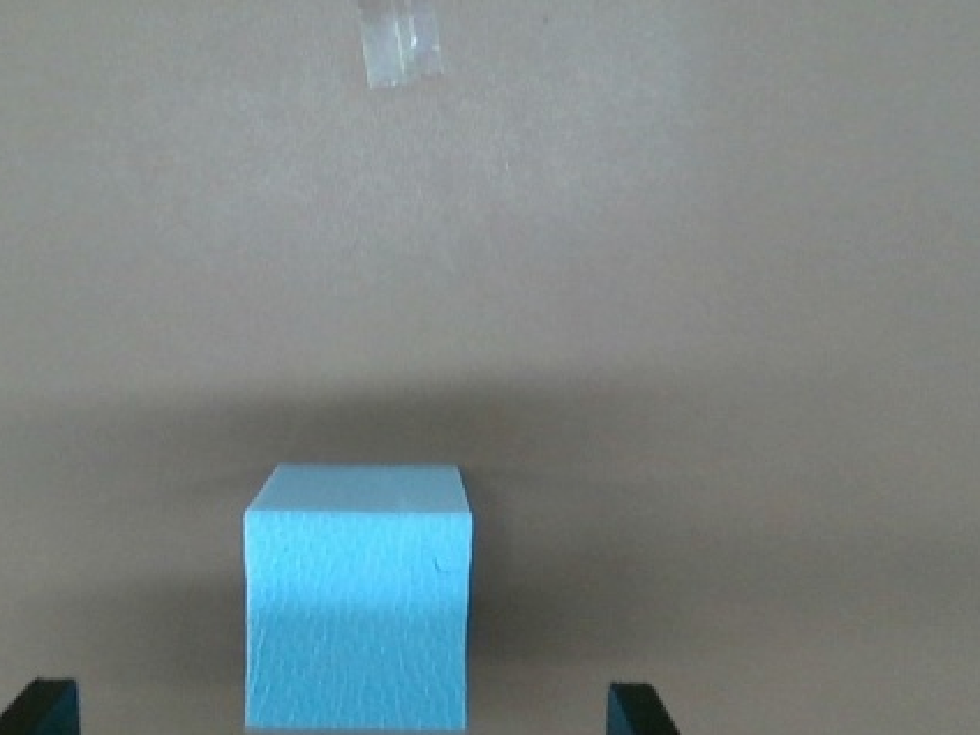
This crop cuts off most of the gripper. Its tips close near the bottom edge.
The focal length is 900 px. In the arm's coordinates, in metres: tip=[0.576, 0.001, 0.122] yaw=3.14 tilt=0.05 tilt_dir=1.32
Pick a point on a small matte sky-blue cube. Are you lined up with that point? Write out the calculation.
Small matte sky-blue cube: at (357, 548)
Spot straight below the gripper: (358, 614)
Offset right in the image ≈ 0.000 m
Offset up in the image ≈ 0.015 m
Image right, in the arm's axes = (cos(yaw), sin(yaw)) = (cos(3.14), sin(3.14)) = (-1.000, 0.002)
Image up, in the arm's axes = (-sin(yaw), cos(yaw)) = (-0.002, -1.000)
Move = offset right × image right + offset up × image up = 0.000 × (-1.000, 0.002) + 0.015 × (-0.002, -1.000) = (0.000, -0.015) m
Goal = tip + move = (0.576, 0.001) + (0.000, -0.015) = (0.576, -0.014) m
Distance to move = √(0.000² + (-0.015)²) = 0.015 m
Lined up (within 0.02 m)? 0.015 < 0.02, so yes
